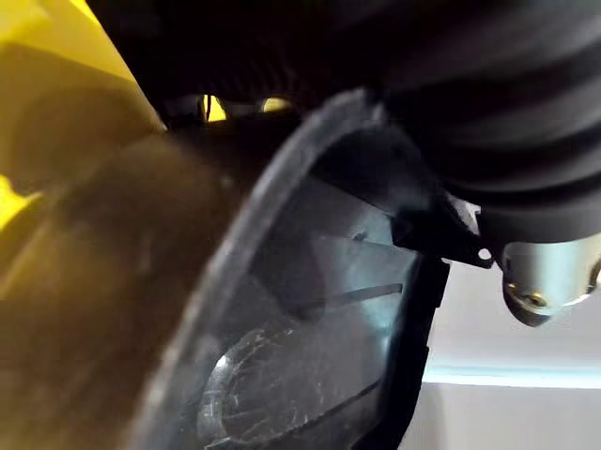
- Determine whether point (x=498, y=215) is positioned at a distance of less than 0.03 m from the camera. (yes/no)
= No.
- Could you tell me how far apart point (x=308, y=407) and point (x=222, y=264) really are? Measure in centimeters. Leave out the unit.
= 10.2
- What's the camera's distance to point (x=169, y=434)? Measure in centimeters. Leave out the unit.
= 7.2
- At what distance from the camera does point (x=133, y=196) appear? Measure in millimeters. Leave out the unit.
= 65
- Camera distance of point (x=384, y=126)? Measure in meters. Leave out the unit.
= 0.063
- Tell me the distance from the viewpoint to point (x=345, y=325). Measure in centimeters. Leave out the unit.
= 14.8
